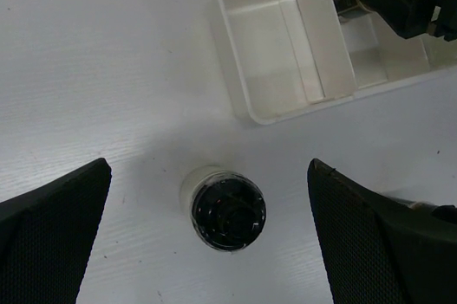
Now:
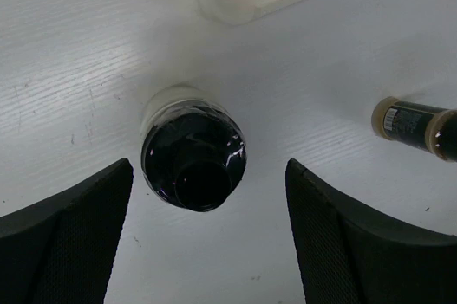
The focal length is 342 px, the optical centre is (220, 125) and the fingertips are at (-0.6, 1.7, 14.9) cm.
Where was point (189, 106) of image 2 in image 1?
[229, 174]
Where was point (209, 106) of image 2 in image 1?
[242, 177]
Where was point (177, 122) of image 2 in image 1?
[221, 183]
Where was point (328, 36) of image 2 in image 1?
[326, 140]
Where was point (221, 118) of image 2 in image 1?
[251, 184]
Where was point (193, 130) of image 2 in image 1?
[232, 190]
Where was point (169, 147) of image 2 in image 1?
[213, 202]
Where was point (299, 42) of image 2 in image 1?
[305, 143]
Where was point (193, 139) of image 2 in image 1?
[232, 196]
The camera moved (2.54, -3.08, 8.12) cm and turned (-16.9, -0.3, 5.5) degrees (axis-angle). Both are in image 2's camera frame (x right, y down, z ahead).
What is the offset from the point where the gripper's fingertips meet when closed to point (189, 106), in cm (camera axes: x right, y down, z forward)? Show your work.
In image 1: (229, 174)
Lens distortion: small
Without the rotation = (229, 174) rotated by (16.9, 0.3, -5.5) degrees = (231, 71)
Parallax in x = 231 − 189 = 42 px
Pixels from centre = 231 − 220 = 11 px
Depth = (focal length × move right − pixels from centre × move ahead) ÷ parallax = (342 × 2.54 − 11 × 8.12) ÷ 42 = (868.68 − 89.32) ÷ 42 = 779.36 ÷ 42 = 18.6 cm
Right of the camera = (x − centre x) × depth ÷ focal length = (189 − 220) × 18.6 ÷ 342 = -1.7 cm
Down from the camera = (y − centre y) × depth ÷ focal length = (106 − 125) × 18.6 ÷ 342 = -1.0 cm
From the fingertips = (right, down, depth) − fingertips = (-1.7, -1.0, 18.6) − (-0.6, 1.7, 14.9) = (-1.1, -2.7, 3.7) cm
Between the fingers? no
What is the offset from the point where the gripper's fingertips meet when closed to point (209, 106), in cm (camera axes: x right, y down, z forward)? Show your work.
In image 1: (242, 177)
Lens distortion: small
Without the rotation = (242, 177) rotated by (16.9, 0.3, -5.5) degrees = (244, 73)
Parallax in x = 244 − 209 = 35 px
Pixels from centre = 244 − 220 = 24 px
Depth = (focal length × move right − pixels from centre × move ahead) ÷ parallax = (342 × 2.54 − 24 × 8.12) ÷ 35 = (868.68 − 194.88) ÷ 35 = 673.8 ÷ 35 = 19.3 cm
Right of the camera = (x − centre x) × depth ÷ focal length = (209 − 220) × 19.3 ÷ 342 = -0.6 cm
Down from the camera = (y − centre y) × depth ÷ focal length = (106 − 125) × 19.3 ÷ 342 = -1.1 cm
From the fingertips = (right, down, depth) − fingertips = (-0.6, -1.1, 19.3) − (-0.6, 1.7, 14.9) = (0.0, -2.8, 4.4) cm
Between the fingers? no
